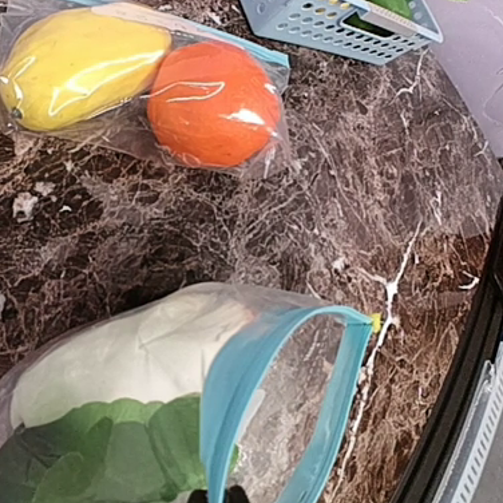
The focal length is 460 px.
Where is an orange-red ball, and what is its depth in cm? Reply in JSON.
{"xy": [209, 103], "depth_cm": 22.2}
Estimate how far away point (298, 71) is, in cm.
37.2
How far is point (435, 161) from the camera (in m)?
0.47
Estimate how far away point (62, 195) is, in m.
0.23
